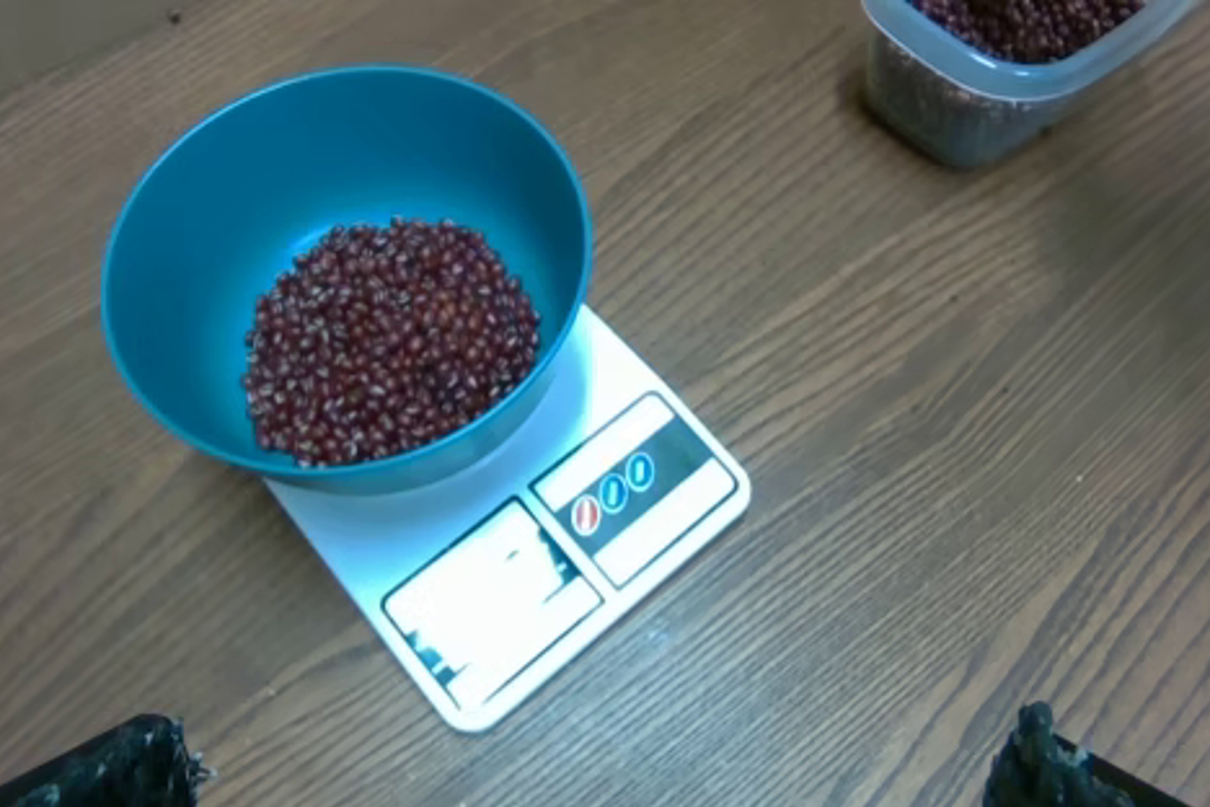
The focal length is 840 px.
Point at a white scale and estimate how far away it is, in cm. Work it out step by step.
Pixel: (489, 565)
Edges: (367, 615), (666, 386)
Apparent size = sqrt((666 - 367)^2 + (615 - 386)^2) = 377 px
Actual size: about 15.2 cm
Depth = focal length * actual size / apparent size = 840 * 15.2 / 377 = 33.9 cm
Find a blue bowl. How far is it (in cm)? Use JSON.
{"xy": [376, 143], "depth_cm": 34.1}
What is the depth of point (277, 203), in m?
0.344
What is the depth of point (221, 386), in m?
0.323
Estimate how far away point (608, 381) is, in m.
0.355
